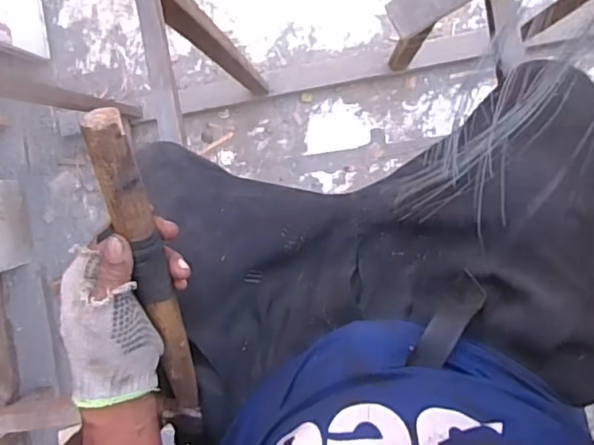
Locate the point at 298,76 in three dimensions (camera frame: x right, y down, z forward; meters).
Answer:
(0.004, -0.674, 2.497)

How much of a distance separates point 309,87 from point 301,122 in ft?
0.59

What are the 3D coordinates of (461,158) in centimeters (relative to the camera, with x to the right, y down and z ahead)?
(15.6, -6.2, 53.3)

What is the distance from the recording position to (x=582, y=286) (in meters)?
0.49

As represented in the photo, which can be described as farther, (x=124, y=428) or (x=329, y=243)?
(x=329, y=243)

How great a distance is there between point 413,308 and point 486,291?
71 mm

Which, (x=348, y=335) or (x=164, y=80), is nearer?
(x=348, y=335)

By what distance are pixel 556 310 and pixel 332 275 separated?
20.2 cm

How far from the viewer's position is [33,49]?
2555mm

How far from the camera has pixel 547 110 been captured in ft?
1.72

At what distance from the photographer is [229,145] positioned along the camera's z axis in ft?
8.40

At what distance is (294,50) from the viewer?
2483mm

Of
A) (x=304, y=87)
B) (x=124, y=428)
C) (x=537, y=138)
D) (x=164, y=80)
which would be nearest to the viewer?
(x=124, y=428)

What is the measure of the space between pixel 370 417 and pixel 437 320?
10.3 cm

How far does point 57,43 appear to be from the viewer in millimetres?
2592

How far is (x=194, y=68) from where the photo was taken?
98.37 inches

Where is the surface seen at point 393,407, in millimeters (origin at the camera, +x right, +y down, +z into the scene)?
(62, 121, 376)

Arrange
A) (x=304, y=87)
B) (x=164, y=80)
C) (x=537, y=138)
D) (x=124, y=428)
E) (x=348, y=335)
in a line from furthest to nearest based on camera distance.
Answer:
(x=304, y=87)
(x=164, y=80)
(x=537, y=138)
(x=348, y=335)
(x=124, y=428)

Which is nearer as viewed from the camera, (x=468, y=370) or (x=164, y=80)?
(x=468, y=370)

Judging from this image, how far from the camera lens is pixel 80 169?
271.7 cm

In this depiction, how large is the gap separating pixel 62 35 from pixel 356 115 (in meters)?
1.49

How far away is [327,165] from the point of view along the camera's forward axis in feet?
8.35

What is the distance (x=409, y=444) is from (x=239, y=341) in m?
0.22
